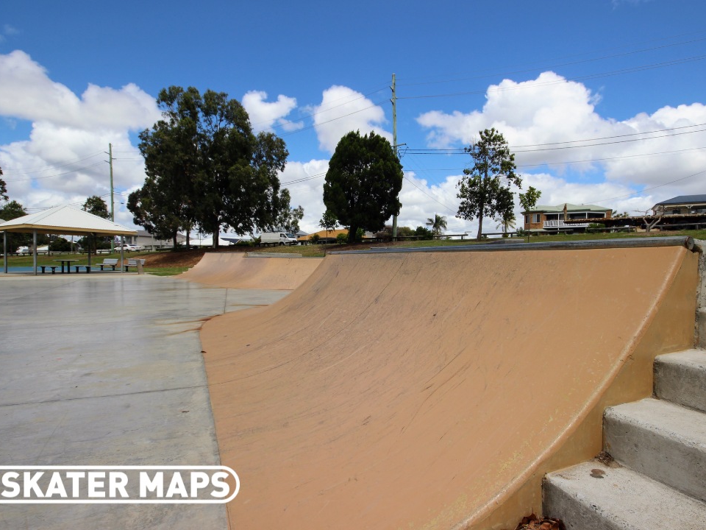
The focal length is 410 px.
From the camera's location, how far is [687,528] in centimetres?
120

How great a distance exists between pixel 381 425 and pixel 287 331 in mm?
2617

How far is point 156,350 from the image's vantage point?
184 inches

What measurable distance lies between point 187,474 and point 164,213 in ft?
109

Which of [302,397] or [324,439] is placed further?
[302,397]

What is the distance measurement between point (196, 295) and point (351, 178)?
66.3 feet

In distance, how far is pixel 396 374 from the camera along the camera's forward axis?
2634 mm

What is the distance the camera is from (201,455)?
2.30 meters

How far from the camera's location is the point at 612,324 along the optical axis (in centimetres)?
176

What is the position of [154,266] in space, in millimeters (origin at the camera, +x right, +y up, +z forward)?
(-14321, -86, 30163)

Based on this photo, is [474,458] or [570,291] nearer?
[474,458]

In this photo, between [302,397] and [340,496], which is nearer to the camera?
[340,496]

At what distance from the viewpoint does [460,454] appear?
1.71 meters

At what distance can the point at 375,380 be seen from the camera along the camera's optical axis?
272 centimetres

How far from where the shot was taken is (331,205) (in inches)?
1165

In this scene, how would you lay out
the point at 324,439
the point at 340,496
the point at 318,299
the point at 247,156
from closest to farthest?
the point at 340,496 → the point at 324,439 → the point at 318,299 → the point at 247,156

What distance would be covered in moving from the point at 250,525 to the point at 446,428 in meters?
0.93

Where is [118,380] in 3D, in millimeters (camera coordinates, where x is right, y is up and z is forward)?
(-2028, -1001, 3624)

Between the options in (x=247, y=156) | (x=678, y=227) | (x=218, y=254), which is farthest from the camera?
(x=247, y=156)

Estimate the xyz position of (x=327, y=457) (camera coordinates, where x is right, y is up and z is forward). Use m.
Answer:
(-0.13, -0.98, 2.10)

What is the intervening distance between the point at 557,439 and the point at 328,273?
15.4ft

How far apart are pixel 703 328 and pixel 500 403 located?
98cm

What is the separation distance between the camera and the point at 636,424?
1.48 m
